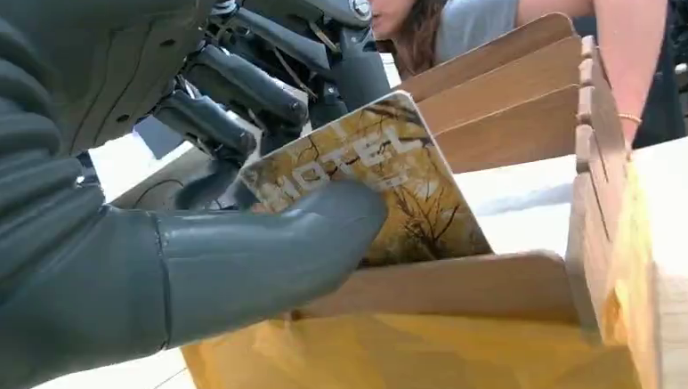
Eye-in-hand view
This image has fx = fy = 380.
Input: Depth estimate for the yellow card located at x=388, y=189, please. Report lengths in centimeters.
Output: Maybe 10.0 centimeters.
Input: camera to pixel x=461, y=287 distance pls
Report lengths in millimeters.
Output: I'd estimate 95 millimeters.
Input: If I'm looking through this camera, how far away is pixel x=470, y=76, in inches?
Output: Pixel x=470, y=76 sits about 8.5 inches away.
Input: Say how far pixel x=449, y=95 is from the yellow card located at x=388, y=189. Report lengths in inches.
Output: I get 4.9 inches.
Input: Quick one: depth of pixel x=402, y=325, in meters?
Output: 0.111 meters or so.
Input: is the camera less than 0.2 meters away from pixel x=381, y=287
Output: Yes
